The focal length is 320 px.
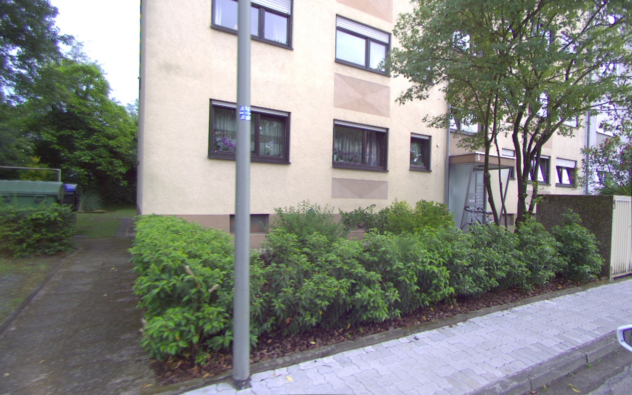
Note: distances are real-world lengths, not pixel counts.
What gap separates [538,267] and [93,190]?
26406 millimetres

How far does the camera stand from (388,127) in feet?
31.8

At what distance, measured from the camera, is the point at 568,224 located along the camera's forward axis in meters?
5.99

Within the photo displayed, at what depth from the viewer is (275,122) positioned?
8356 millimetres

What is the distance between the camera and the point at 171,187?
675 centimetres

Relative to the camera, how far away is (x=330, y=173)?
8685mm

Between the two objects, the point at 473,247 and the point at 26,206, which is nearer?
the point at 473,247

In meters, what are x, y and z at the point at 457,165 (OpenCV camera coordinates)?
(4.73, -1.14, 11.01)

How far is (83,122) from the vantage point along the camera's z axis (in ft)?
76.9

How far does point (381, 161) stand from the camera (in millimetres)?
9669

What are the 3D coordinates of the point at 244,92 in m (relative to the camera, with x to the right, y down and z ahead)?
(-0.54, -0.76, 2.37)

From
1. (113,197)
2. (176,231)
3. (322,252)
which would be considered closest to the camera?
(176,231)

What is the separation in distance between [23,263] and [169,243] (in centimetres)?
466

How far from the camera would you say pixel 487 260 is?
4236 millimetres

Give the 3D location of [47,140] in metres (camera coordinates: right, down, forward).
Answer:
(-18.39, -3.90, 21.98)

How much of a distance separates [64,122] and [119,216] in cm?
1188

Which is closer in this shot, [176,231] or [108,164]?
[176,231]

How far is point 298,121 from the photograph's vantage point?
8.19 metres

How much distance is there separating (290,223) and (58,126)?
25.6 meters

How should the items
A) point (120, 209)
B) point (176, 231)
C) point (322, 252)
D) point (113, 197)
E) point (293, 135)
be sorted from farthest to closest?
point (113, 197), point (120, 209), point (293, 135), point (322, 252), point (176, 231)

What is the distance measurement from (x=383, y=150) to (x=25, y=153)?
2433cm

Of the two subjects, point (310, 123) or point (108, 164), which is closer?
point (310, 123)

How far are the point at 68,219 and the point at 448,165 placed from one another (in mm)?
10748
